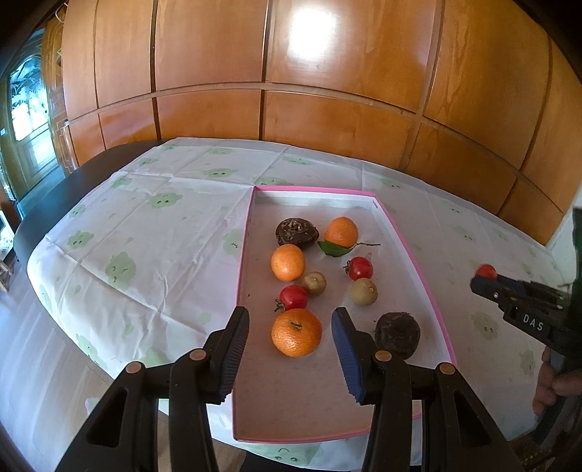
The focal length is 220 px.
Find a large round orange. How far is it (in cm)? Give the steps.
Position in the image: (297, 332)
Edge pixels: (278, 350), (314, 315)
Size in the image = √((314 - 278)² + (350 - 315)²) = 50 px
Physical size ≈ 3.9 cm
Depth = focal length · physical size / size in the image = 220 · 3.9 / 50 = 17.2 cm
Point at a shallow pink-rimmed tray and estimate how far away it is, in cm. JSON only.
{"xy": [418, 272], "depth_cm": 22.0}
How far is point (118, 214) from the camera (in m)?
0.296
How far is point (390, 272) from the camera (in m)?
0.252
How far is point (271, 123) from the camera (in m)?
0.514
